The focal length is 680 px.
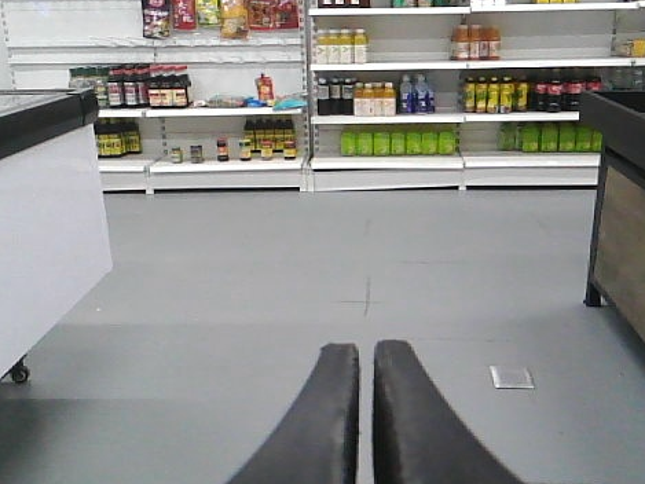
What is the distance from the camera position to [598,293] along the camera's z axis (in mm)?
2347

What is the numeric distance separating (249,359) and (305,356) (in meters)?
0.172

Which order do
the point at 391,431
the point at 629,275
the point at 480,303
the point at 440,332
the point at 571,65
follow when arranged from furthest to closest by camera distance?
the point at 571,65 → the point at 480,303 → the point at 440,332 → the point at 629,275 → the point at 391,431

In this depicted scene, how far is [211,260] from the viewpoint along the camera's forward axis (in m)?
2.946

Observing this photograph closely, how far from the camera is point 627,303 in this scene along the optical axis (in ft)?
6.464

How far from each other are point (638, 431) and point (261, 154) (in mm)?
2805

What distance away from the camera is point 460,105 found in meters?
4.038

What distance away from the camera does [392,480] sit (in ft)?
0.283

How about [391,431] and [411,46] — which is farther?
[411,46]

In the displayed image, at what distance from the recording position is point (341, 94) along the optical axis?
3.915 meters

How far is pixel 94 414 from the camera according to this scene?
73.59 inches

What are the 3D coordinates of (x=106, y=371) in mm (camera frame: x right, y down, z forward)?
(-640, 386, 2082)

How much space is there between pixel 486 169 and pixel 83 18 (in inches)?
100.06

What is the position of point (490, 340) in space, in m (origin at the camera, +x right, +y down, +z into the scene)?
(0.536, 0.316, 2.164)

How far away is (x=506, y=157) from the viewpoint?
390.5cm

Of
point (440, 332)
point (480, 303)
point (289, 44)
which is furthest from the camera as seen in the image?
point (289, 44)

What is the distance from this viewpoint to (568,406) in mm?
1799

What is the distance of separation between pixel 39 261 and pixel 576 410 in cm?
137.7

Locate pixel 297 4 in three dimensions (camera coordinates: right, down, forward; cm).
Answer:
(-14.6, -138.9, 395.5)

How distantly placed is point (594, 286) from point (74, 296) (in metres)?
1.662

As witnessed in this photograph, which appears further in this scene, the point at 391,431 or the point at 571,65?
the point at 571,65

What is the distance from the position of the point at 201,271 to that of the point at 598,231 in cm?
154.8

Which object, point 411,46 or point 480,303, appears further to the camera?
point 411,46
